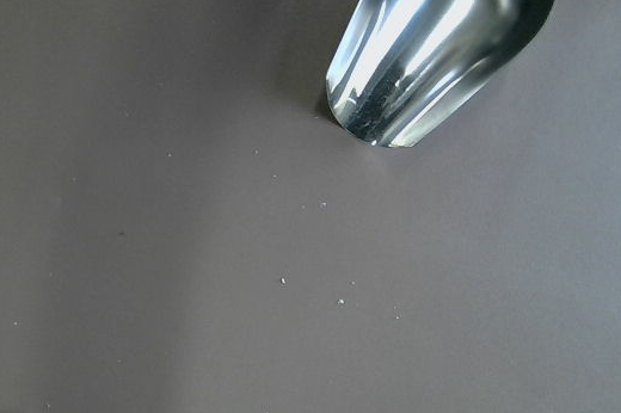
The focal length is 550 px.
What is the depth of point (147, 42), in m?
0.342
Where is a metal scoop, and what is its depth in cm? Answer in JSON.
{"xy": [436, 45], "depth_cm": 32.4}
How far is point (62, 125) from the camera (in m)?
0.345
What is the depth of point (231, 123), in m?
0.347
